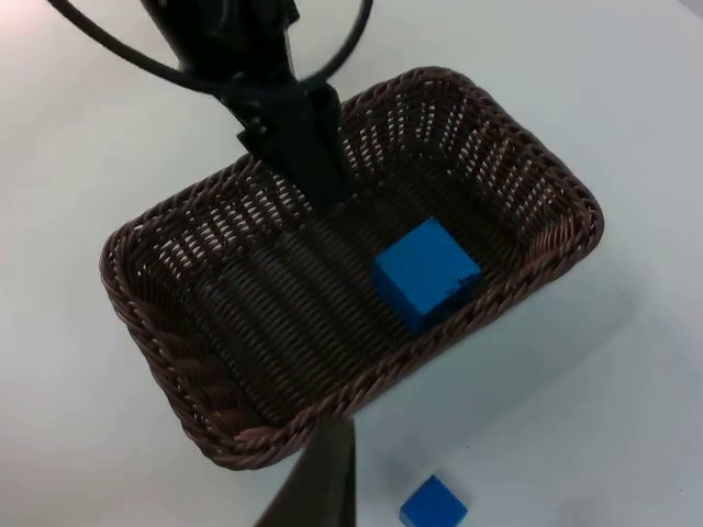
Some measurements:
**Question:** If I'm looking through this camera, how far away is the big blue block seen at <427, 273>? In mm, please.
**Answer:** 420

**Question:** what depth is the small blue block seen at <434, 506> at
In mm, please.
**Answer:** 391

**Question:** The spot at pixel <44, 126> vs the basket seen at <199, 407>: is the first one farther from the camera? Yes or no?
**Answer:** Yes

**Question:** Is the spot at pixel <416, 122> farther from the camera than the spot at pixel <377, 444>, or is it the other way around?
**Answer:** spot at pixel <416, 122>

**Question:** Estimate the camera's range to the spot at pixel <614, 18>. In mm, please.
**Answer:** 606

